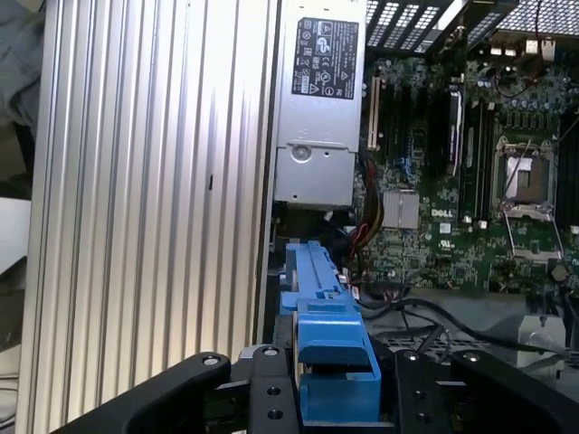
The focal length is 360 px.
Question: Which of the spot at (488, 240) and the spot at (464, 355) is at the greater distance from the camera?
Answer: the spot at (488, 240)

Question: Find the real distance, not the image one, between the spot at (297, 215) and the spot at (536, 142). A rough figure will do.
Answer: around 333 mm

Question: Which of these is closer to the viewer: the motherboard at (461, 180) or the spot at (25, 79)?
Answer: the motherboard at (461, 180)

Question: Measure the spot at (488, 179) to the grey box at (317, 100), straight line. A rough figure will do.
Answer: around 273 mm

